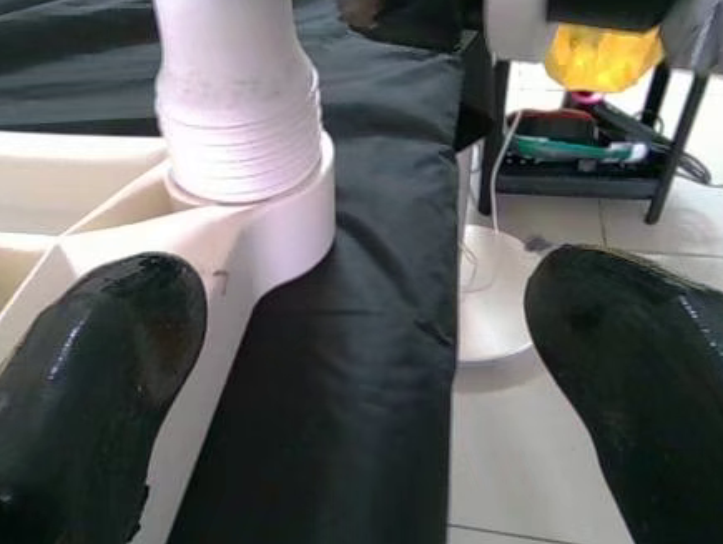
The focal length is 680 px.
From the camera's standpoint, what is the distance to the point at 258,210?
23.1cm

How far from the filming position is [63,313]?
7.4 cm

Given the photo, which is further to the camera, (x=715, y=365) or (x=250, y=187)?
(x=250, y=187)

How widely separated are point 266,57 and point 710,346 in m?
0.173

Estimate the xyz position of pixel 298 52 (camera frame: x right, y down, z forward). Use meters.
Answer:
(-0.021, -0.074, 0.223)

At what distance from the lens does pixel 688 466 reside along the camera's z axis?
6.9 cm

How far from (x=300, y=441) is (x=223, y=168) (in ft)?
0.304

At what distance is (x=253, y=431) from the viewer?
21.0 centimetres

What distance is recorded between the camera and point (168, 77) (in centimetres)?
21.7

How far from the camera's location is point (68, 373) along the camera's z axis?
0.212 ft

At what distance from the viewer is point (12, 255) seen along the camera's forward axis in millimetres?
193

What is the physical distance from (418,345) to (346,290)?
36 mm

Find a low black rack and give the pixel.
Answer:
(582,185)

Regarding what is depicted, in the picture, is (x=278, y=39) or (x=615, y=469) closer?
(x=615, y=469)

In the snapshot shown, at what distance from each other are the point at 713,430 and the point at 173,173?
0.670ft

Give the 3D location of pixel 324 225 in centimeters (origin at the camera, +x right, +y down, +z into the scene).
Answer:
(-1.4, -1.8, 25.6)

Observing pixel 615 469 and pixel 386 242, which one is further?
pixel 386 242

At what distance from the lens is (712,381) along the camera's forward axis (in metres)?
0.067
